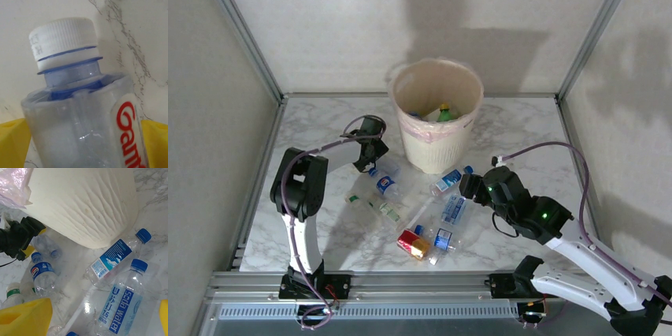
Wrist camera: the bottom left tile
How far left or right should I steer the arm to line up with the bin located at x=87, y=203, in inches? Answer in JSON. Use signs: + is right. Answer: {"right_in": -1.1}
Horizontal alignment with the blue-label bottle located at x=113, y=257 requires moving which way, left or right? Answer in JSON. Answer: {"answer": "right"}
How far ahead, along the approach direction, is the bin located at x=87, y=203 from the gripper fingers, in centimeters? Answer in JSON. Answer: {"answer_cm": 15.6}
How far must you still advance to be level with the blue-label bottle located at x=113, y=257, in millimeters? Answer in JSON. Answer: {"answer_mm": 186}
